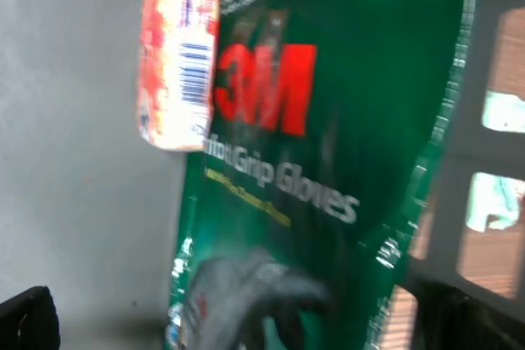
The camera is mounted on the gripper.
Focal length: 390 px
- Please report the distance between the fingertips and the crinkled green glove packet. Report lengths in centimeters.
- 8.1 cm
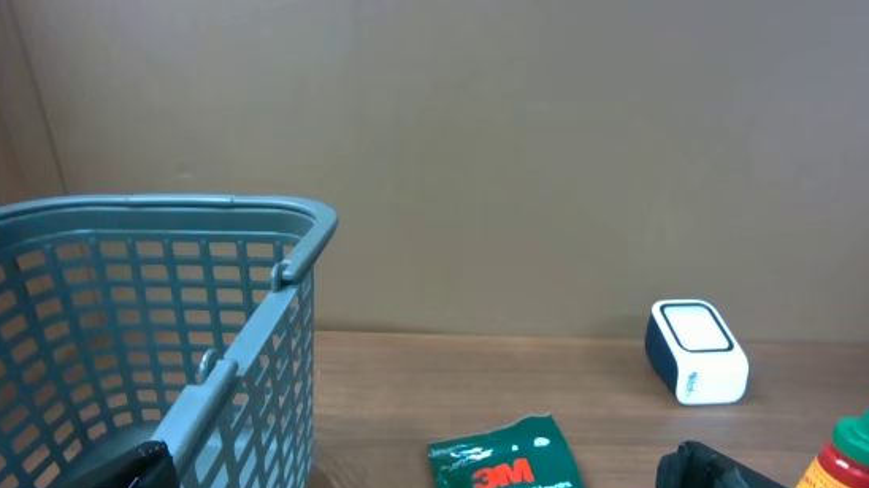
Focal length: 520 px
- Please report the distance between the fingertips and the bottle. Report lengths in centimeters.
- 38.1 cm
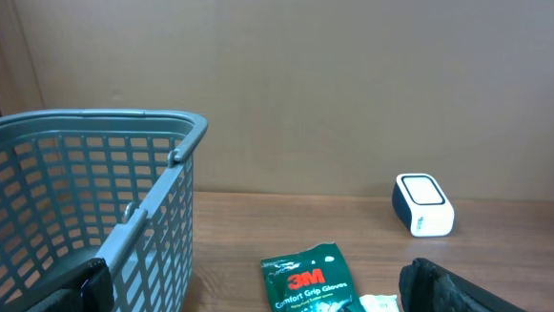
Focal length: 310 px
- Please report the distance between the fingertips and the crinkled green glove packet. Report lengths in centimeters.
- 39.2 cm
